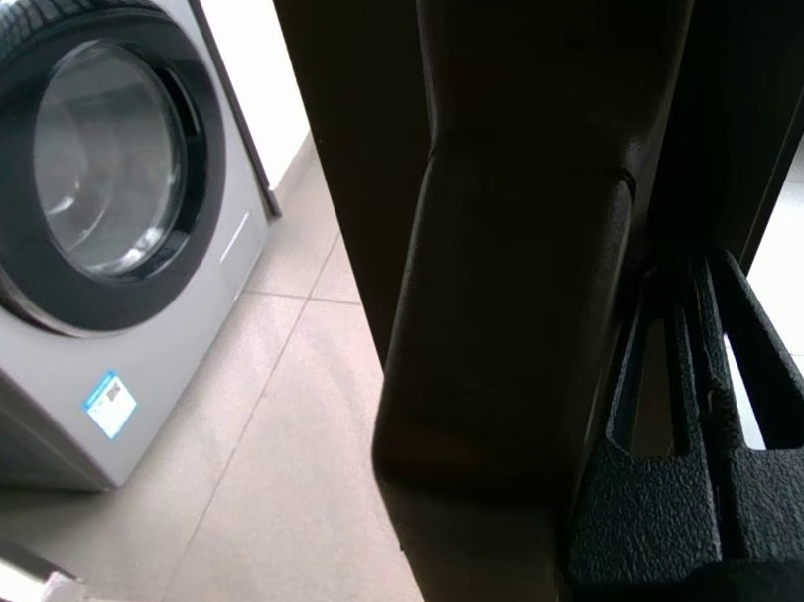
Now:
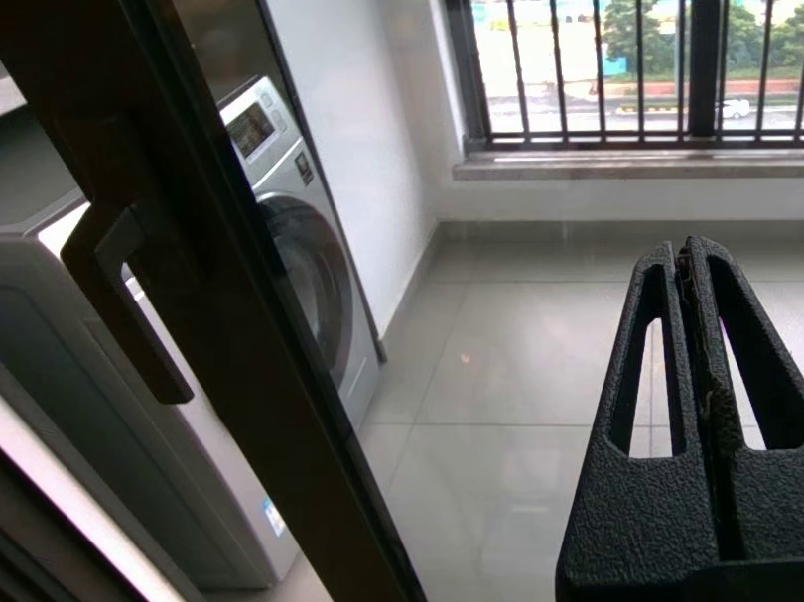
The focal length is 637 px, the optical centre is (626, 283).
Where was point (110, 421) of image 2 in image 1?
out of view
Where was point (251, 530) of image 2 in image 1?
[67, 436]
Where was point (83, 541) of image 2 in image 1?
out of view
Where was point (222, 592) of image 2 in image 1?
[38, 493]
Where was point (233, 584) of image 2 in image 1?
[53, 485]
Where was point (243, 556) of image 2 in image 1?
[59, 460]
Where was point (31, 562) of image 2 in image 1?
out of view
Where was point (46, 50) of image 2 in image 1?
out of view
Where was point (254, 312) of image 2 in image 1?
out of view
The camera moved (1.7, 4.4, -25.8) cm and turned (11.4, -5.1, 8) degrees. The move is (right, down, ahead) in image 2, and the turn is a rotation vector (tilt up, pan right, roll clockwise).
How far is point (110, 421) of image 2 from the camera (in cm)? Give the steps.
Same point in image 1: out of view, so can't triangulate
Estimated depth ≈ 94.1 cm
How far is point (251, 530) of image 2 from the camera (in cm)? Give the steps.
Same point in image 1: (67, 436)
Lens distortion: small
Without the rotation = (67, 436) rotated by (-11.4, 5.1, -8) degrees = (156, 638)
Parallax in y = 638 − 530 = 108 px
Pixels from centre = 638 − 283 = 355 px
Depth = (focal length × move down − pixels from centre × move ahead) / parallax = (637 × 4.4 − 355 × (-25.8)) / 108 = (2802.8 − (-9159)) / 108 = 11961.8 / 108 = 110.8 cm
